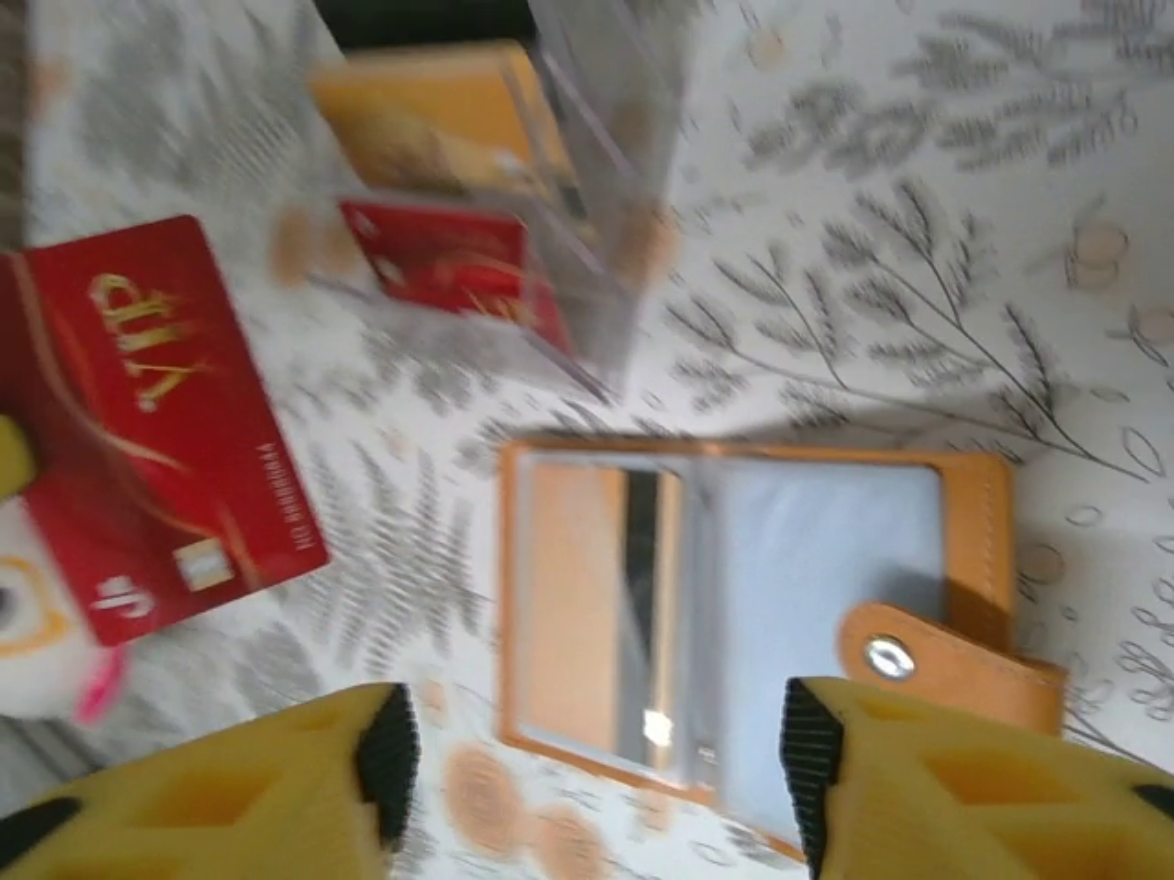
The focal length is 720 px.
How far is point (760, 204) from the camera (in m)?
0.195
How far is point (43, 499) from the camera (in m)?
0.149
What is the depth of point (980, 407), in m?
0.165
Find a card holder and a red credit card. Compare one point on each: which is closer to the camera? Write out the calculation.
Card holder: at (771, 550), depth: about 18.4 cm
Red credit card: at (158, 420), depth: about 15.2 cm
Compare the depths: 15.2 < 18.4
Closer: red credit card
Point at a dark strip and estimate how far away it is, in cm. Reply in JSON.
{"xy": [639, 532], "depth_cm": 20.7}
